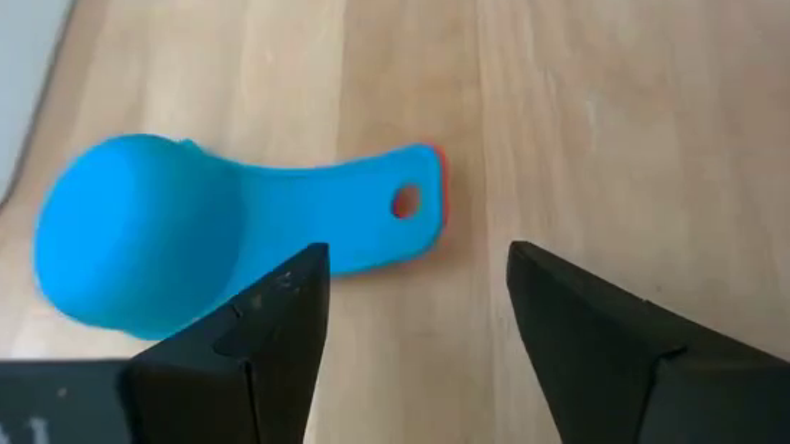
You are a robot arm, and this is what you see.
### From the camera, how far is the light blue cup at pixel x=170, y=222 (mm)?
131 millimetres

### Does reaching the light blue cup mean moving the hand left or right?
left

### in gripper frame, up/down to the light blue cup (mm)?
2 millimetres up

